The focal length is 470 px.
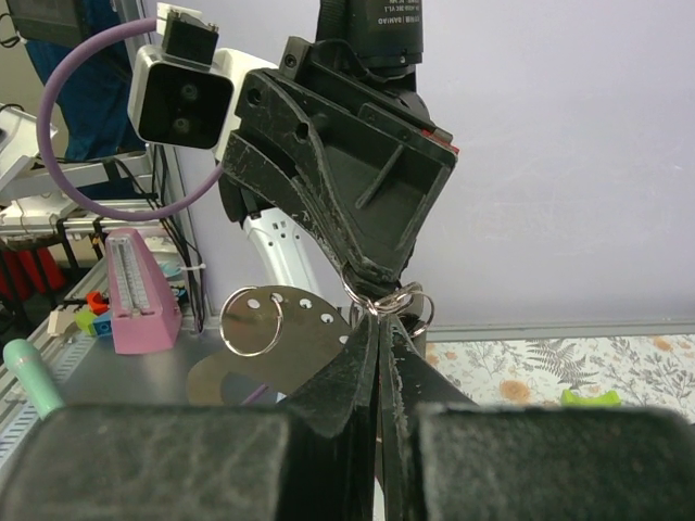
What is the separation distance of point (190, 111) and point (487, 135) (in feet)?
1.908

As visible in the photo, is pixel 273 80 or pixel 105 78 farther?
pixel 105 78

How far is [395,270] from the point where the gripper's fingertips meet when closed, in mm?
19

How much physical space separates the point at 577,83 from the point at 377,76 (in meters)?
0.547

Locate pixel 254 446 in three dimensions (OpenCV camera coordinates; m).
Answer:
(-0.006, 0.013, 0.033)

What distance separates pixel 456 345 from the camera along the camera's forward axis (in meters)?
0.788

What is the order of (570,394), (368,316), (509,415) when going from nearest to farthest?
(509,415)
(368,316)
(570,394)

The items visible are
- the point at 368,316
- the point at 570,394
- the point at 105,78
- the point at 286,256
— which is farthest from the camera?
the point at 105,78

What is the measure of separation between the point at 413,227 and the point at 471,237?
2.184 feet

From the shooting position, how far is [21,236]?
1.364 m

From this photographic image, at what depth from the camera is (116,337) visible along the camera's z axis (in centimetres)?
79.0

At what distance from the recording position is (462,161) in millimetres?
749

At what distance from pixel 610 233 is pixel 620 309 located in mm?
177

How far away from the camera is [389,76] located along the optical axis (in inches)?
11.07

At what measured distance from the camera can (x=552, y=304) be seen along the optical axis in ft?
2.882

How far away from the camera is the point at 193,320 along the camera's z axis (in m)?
0.854

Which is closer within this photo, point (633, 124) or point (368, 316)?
point (368, 316)

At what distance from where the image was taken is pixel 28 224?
1.266 m

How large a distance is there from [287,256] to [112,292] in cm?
37.5

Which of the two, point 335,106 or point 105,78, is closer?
point 335,106

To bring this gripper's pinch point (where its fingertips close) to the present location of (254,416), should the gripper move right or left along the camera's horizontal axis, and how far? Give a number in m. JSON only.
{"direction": "left", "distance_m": 0.017}

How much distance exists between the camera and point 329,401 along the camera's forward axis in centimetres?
8.0

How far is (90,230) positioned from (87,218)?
38mm

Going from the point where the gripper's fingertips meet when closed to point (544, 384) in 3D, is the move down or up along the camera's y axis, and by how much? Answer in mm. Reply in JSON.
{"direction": "down", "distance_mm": 171}

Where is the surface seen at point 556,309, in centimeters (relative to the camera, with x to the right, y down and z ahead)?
(40.7, 9.6, 88.4)

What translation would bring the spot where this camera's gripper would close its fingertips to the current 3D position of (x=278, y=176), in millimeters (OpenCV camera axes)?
(-41, -58, 65)

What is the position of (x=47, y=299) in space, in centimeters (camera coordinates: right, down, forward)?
(-134.5, 17.4, 219.6)
